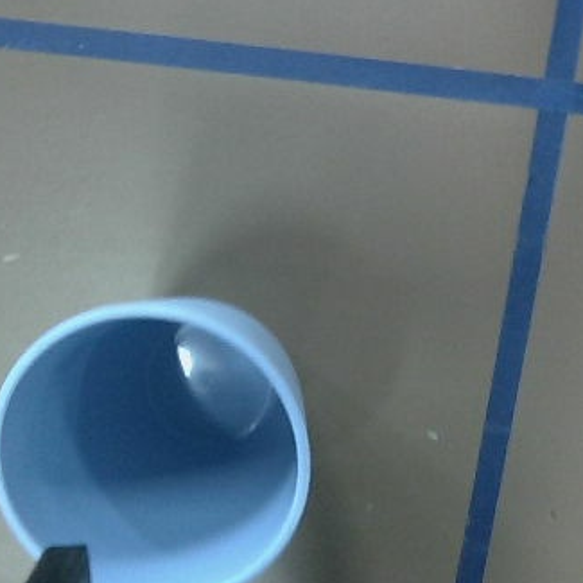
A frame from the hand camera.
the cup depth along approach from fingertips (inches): 5
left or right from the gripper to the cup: left
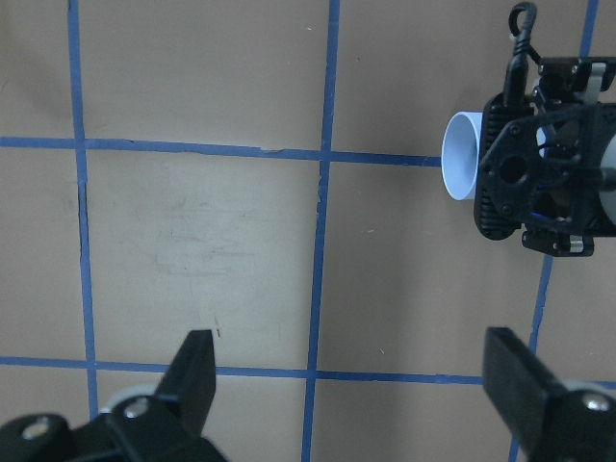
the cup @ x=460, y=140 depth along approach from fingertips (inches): 12
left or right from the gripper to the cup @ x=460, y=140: right
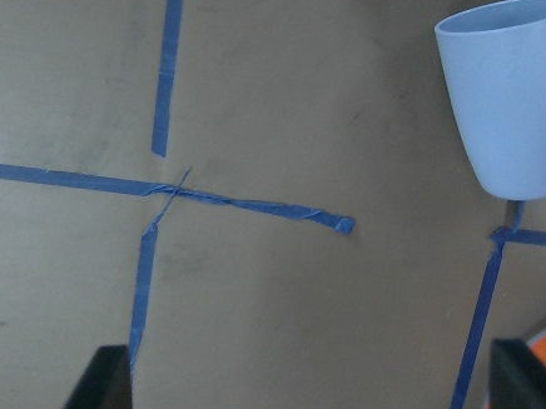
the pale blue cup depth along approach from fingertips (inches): 6
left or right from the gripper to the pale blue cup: right
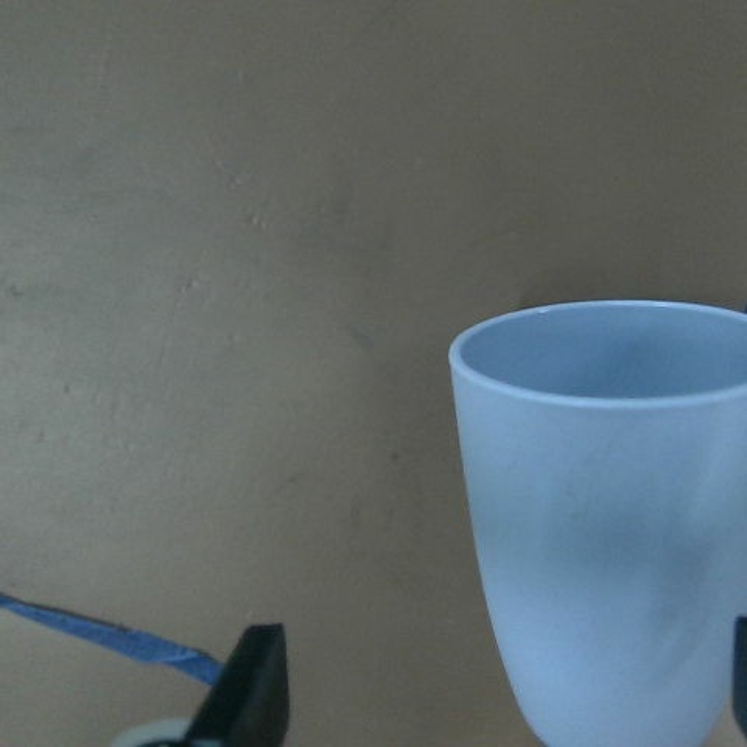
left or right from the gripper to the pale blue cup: right
